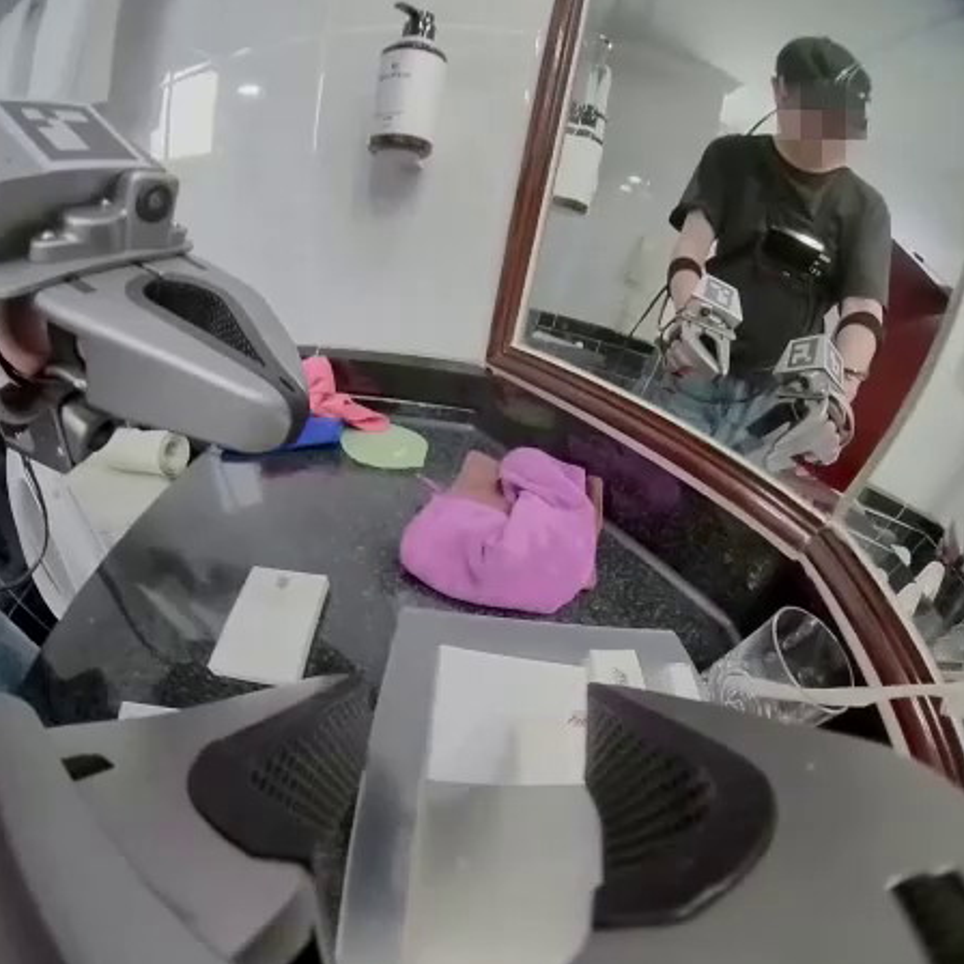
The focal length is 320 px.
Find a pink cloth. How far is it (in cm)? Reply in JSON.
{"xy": [508, 534], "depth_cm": 24.5}
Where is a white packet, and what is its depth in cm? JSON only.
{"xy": [508, 715], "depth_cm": 13.6}
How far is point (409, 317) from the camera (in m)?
0.358
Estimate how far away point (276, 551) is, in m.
0.254
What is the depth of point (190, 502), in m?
0.278
